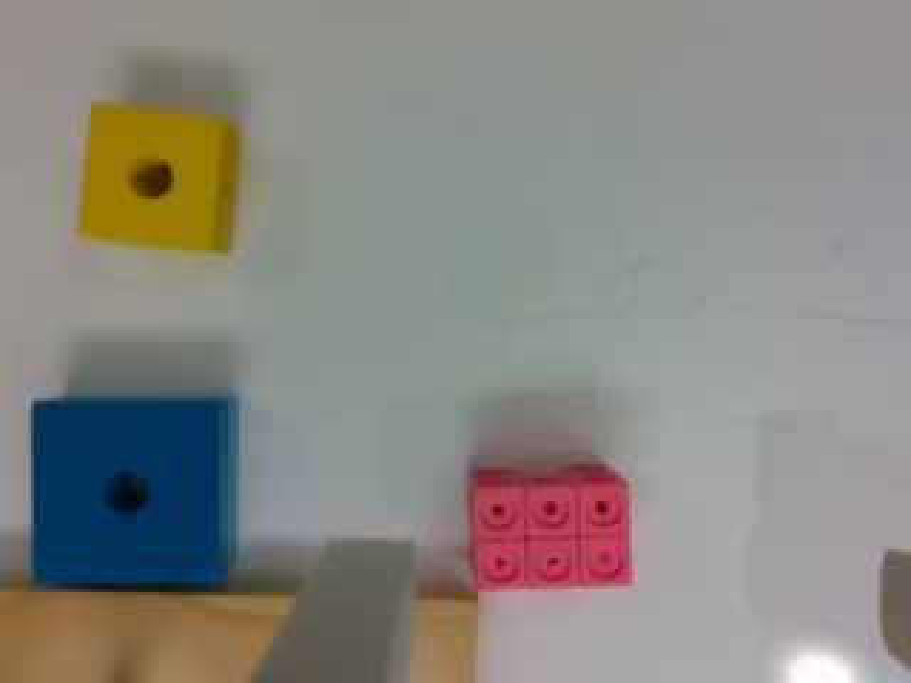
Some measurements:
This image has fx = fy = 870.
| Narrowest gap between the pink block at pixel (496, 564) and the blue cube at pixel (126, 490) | 3.7 in |
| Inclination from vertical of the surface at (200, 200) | 88 deg |
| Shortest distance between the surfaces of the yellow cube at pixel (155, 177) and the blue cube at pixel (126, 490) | 2.2 in |
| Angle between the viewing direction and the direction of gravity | 2 deg |
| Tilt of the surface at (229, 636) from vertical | 89 deg |
